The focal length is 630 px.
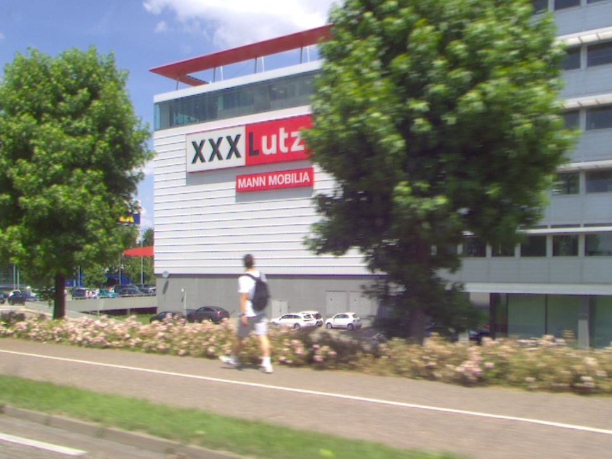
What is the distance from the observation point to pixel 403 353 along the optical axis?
30.2 feet

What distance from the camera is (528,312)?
3839cm

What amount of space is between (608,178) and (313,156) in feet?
99.9

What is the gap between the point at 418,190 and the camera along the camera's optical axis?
900 centimetres

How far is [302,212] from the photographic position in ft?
219

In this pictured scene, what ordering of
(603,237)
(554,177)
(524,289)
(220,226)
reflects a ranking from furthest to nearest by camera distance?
(220,226) → (524,289) → (603,237) → (554,177)

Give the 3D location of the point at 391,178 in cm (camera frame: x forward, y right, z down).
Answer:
(872, 119, -67)

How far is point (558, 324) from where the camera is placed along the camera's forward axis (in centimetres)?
3714

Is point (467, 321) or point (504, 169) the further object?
point (467, 321)

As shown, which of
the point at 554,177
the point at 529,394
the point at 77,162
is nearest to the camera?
the point at 529,394

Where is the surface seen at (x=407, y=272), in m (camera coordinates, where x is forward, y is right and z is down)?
(9.84, 1.60, 0.66)

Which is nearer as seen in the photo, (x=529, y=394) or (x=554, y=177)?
(x=529, y=394)

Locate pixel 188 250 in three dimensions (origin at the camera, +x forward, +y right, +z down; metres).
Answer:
(76.03, -14.10, 2.49)

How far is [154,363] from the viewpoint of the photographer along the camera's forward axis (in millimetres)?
10768

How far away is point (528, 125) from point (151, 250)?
245 ft

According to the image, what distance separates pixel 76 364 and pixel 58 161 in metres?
7.12

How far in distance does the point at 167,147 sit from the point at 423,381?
241ft

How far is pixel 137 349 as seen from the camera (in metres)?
13.1

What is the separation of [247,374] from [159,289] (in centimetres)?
7177

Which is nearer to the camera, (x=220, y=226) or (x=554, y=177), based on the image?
(x=554, y=177)

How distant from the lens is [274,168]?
69.0m

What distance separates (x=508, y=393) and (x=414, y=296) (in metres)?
2.98

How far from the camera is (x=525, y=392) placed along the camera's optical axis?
751cm
